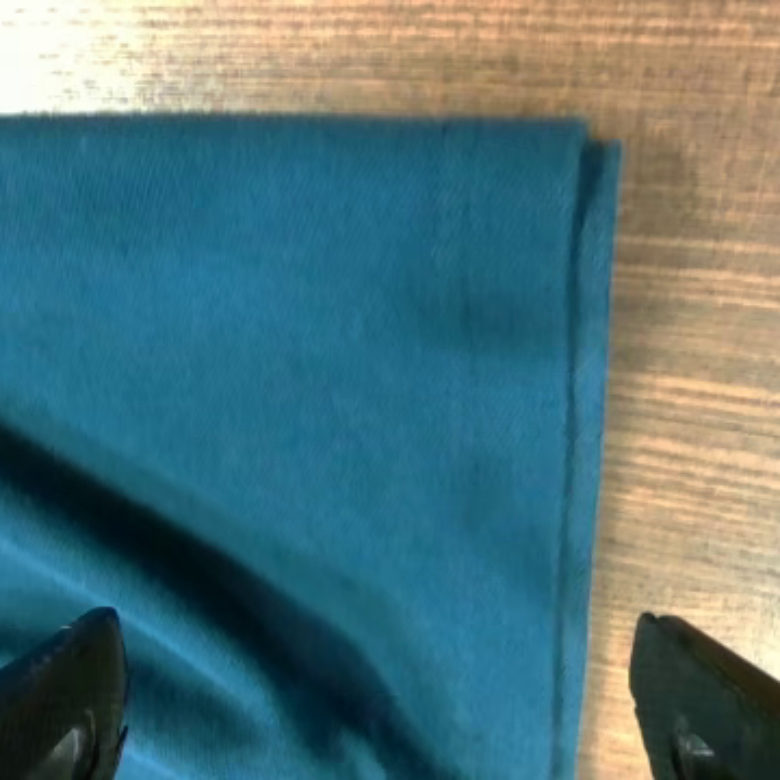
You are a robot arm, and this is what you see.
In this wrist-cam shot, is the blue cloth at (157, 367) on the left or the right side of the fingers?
left

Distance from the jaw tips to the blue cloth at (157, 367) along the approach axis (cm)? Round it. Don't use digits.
seven centimetres

